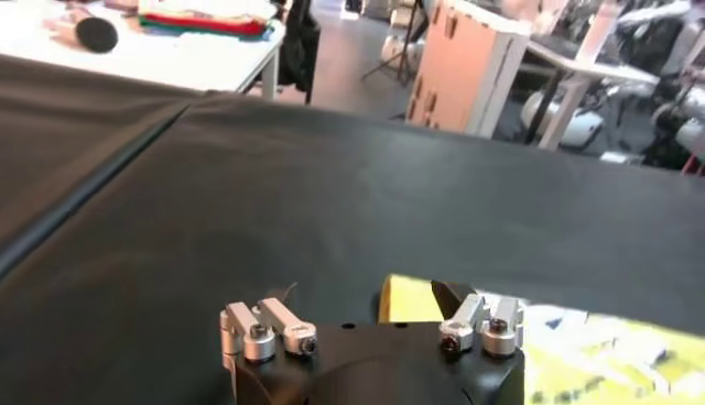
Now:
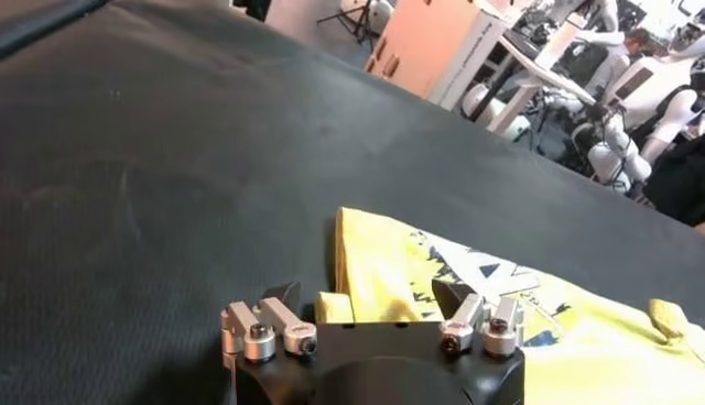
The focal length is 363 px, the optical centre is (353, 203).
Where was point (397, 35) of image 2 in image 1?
[429, 72]
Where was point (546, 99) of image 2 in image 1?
[609, 91]
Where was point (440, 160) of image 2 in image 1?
[452, 181]
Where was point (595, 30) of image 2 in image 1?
[655, 5]
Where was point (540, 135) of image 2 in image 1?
[621, 129]
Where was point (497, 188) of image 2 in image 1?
[515, 195]
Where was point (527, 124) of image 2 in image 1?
[598, 121]
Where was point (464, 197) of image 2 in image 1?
[477, 209]
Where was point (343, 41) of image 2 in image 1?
[388, 88]
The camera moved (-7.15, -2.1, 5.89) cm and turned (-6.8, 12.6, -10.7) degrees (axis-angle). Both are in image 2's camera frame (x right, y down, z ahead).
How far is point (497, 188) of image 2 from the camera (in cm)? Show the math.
Same point in image 1: (515, 195)
Lens distortion: small
Without the rotation = (515, 195) rotated by (6.8, -12.6, 10.7) degrees = (430, 175)
Parallax in x = 430 - 497 = -67 px
Pixels from centre = 430 - 353 = 77 px
Depth = (focal length * move right - pixels from centre * move ahead) / parallax = (363 * (-7.15) - 77 * 5.89) / (-67) = (-2595.45 - 453.53) / (-67) = -3048.98 / (-67) = 45.5 cm
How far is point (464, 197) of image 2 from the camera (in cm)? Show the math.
Same point in image 1: (477, 209)
Lens distortion: small
Without the rotation = (477, 209) rotated by (6.8, -12.6, 10.7) degrees = (394, 181)
Parallax in x = 394 - 464 = -70 px
Pixels from centre = 394 - 353 = 41 px
Depth = (focal length * move right - pixels from centre * move ahead) / parallax = (363 * (-7.15) - 41 * 5.89) / (-70) = (-2595.45 - 241.49) / (-70) = -2836.94 / (-70) = 40.5 cm
